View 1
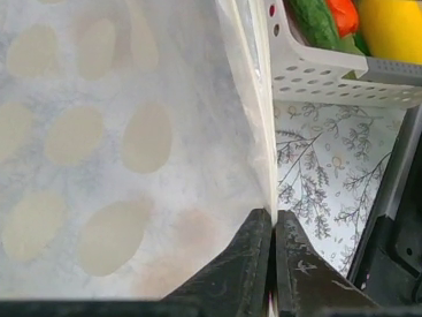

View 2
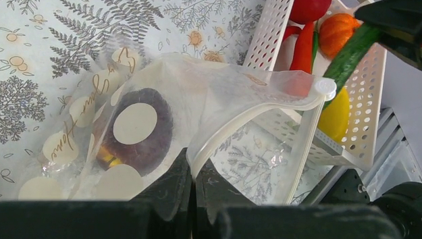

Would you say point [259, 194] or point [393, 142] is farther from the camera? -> Point [393, 142] is further away.
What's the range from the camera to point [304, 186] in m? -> It's roughly 0.446 m from the lens.
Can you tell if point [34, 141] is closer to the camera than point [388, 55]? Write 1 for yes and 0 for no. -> 1
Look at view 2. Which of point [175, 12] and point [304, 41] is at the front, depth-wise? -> point [175, 12]
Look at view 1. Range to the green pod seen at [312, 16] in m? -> That's 0.365 m.
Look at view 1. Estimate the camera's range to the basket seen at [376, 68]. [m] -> It's 0.326 m away.
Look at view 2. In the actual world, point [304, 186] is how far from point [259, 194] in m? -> That's roughly 0.091 m.
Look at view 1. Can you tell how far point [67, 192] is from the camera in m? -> Point [67, 192] sits about 0.293 m away.
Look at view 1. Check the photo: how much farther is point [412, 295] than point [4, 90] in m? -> Close to 0.069 m.
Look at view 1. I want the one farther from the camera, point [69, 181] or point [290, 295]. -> Point [69, 181] is further away.
